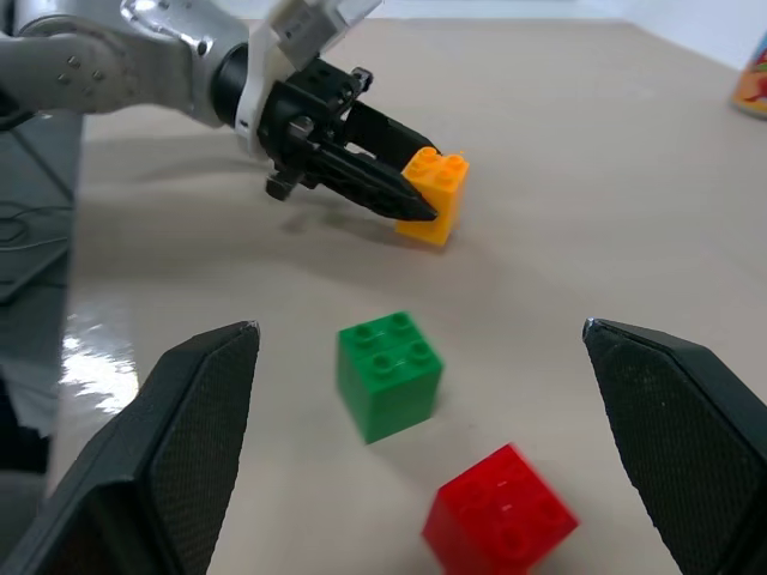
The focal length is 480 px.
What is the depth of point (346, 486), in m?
0.167
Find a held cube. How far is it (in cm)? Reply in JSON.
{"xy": [432, 194], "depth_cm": 25.7}
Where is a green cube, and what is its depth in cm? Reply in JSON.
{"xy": [386, 373], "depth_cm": 16.2}
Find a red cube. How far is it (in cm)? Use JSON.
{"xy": [501, 512], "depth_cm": 13.0}
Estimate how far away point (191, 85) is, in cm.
25.2
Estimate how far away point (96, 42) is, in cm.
22.3
